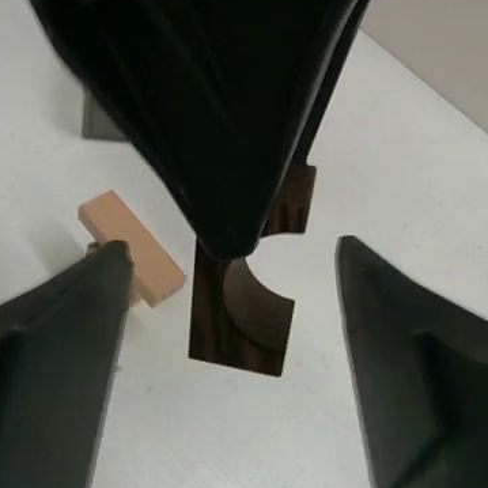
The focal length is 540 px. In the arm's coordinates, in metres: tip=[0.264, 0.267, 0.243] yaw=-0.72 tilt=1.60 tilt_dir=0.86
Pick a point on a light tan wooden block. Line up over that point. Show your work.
Light tan wooden block: pixel (108, 218)
Spot straight below the gripper: (232, 250)
Offset right in the picture ≈ -0.039 m
Offset up in the picture ≈ 0.112 m
Picture right, in the arm's axes = (cos(yaw), sin(yaw)) = (cos(-0.72), sin(-0.72)) = (0.752, -0.659)
Picture up, in the arm's axes = (-sin(yaw), cos(yaw)) = (0.659, 0.752)
Move = offset right × picture right + offset up × picture up = -0.039 × (0.752, -0.659) + 0.112 × (0.659, 0.752) = (0.044, 0.110) m
Target = tip + move = (0.264, 0.267) + (0.044, 0.110) = (0.308, 0.377) m
Distance to move = √(0.044² + 0.110²) = 0.118 m
Lined up before moving (within 0.02 m)? 0.118 ≥ 0.02, so no
